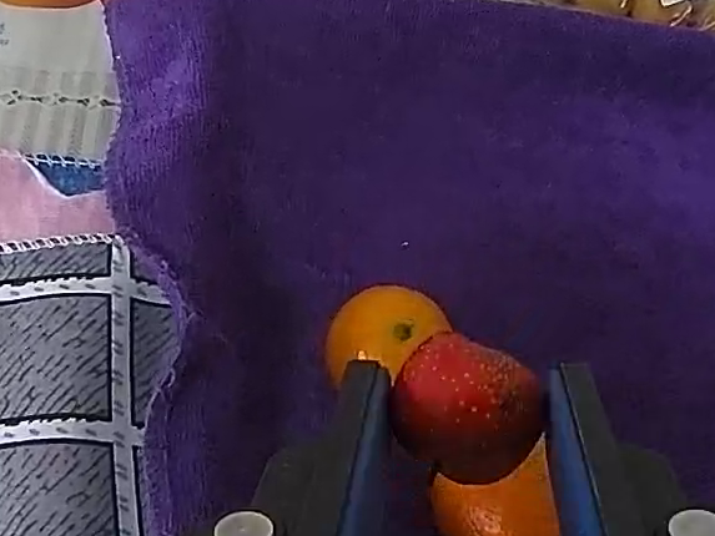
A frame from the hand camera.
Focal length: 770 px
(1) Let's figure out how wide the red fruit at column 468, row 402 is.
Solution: Around 23 mm, I'd say.
